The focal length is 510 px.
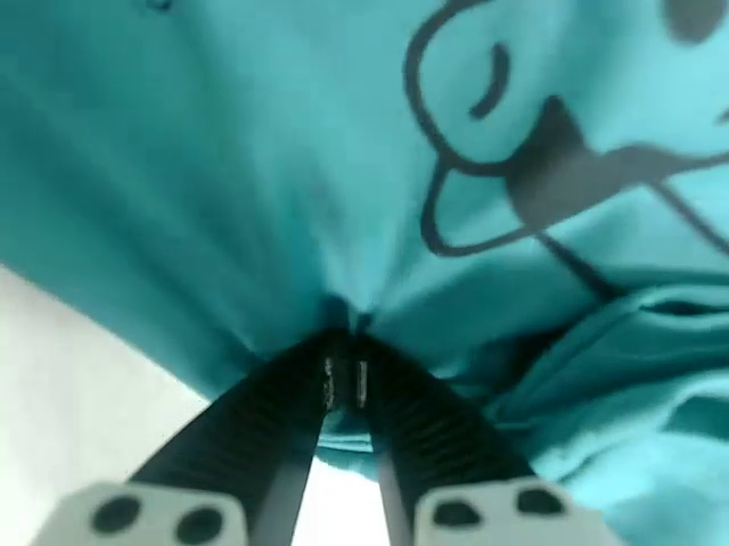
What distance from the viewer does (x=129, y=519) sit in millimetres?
70

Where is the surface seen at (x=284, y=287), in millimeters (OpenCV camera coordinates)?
(-22, 3, 127)

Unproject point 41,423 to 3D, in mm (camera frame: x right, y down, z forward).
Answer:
(-94, 42, 145)

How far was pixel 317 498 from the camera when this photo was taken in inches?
6.08

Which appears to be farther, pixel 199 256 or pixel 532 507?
pixel 199 256

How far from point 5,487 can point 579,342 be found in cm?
17.6

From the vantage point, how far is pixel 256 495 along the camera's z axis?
7.9 centimetres

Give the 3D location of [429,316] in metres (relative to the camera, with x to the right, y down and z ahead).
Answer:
(0.014, 0.011, 0.127)

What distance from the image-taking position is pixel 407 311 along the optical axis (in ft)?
0.416

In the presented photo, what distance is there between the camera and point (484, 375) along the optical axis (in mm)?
132

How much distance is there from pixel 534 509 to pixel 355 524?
0.100 meters

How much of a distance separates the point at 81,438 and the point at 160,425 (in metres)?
0.025

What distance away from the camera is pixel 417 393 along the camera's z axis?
105mm

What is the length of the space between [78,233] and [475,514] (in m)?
0.103

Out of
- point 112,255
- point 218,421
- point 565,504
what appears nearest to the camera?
point 565,504

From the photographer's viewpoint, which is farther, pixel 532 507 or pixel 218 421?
pixel 218 421

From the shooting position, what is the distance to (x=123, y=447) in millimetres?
148

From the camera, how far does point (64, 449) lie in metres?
0.150

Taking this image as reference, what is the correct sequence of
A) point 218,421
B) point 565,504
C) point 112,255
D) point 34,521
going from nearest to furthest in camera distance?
point 565,504, point 218,421, point 112,255, point 34,521

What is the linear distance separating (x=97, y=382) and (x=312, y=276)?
0.216ft

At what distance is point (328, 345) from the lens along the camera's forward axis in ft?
0.399

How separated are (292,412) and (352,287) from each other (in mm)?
37

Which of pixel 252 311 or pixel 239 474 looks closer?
pixel 239 474
